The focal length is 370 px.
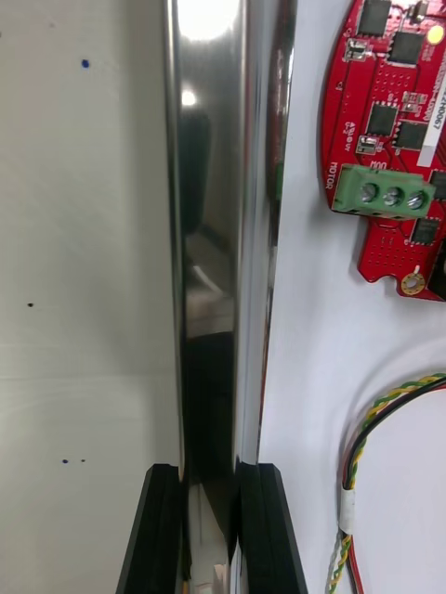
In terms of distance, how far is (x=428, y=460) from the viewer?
0.163 metres

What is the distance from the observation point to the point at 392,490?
0.169 meters

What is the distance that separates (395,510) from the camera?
17.4 centimetres

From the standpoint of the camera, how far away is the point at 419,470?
0.542 feet

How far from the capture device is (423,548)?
0.608 feet

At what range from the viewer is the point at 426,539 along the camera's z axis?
183mm
